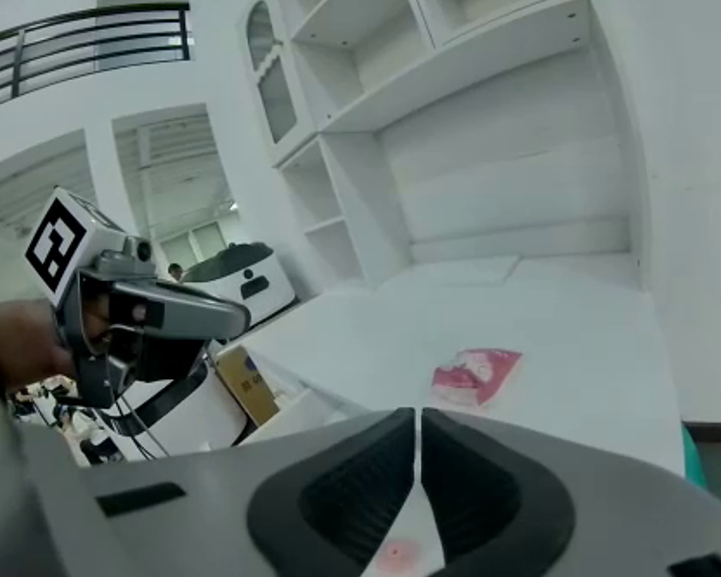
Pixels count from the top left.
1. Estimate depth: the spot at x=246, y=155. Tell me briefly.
Estimated at 64.0 in.
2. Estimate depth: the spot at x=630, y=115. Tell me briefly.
Estimated at 8.4 in.
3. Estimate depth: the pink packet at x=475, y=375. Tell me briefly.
Estimated at 11.1 in.
